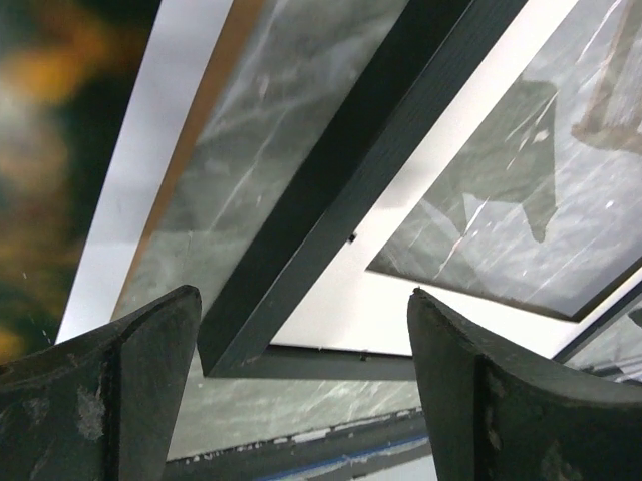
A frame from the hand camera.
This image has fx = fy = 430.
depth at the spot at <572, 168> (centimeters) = 24.0
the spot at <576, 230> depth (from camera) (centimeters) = 28.8
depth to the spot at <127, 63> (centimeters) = 11.9
